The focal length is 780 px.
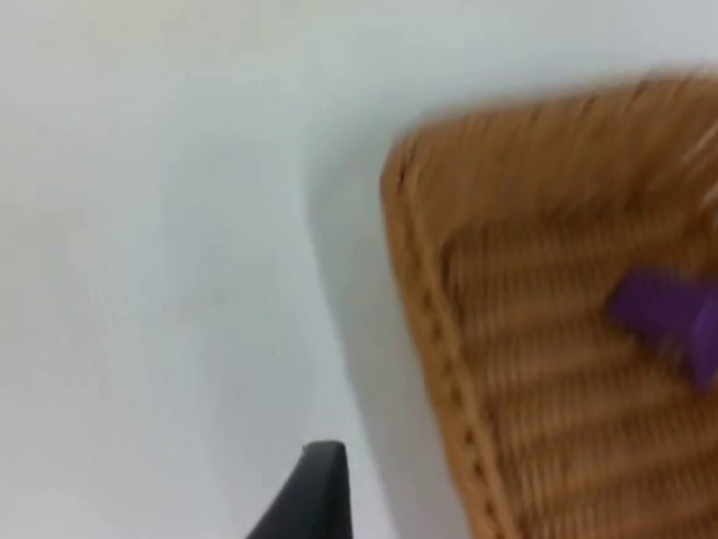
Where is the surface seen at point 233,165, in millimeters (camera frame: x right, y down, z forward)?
(-58, -48, 363)

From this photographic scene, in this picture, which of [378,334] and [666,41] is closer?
[378,334]

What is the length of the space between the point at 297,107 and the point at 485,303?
0.130 meters

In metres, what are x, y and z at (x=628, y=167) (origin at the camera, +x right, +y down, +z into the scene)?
(0.136, -0.052, 0.396)

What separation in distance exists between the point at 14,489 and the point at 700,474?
295 millimetres

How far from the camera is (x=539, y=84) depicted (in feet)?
1.356

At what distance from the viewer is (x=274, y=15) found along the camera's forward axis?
390 millimetres

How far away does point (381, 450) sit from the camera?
1.108 ft

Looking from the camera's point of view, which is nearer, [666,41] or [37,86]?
[37,86]

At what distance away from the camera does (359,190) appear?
0.372m

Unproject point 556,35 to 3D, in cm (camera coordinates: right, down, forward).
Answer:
(10.7, -12.7, 42.5)

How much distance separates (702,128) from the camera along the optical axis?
37.8cm

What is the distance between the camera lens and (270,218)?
1.177 ft

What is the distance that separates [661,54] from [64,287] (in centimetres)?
33.5

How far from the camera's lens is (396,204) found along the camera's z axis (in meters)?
0.306

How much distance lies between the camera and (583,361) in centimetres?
36.5

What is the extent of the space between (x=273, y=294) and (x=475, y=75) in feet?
0.525

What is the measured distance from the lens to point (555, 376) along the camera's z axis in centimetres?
36.0

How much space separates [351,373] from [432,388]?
46 mm

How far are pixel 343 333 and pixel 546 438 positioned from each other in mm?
103

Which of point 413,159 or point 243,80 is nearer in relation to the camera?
point 413,159
